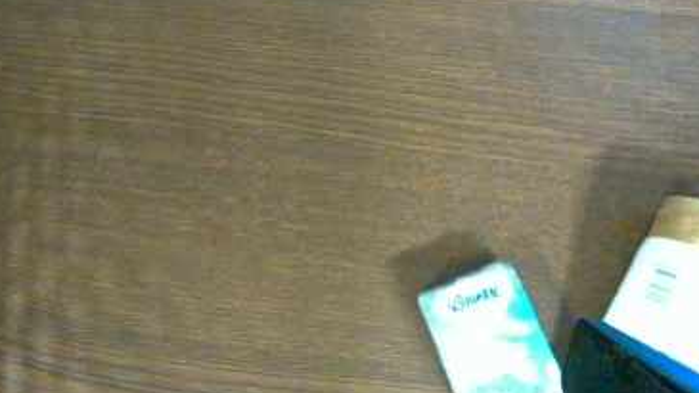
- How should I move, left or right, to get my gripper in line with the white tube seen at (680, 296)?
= right
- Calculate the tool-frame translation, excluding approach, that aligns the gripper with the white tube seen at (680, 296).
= right 21.5 cm, down 14.1 cm
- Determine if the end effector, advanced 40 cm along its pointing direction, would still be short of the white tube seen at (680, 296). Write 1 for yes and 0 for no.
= 0
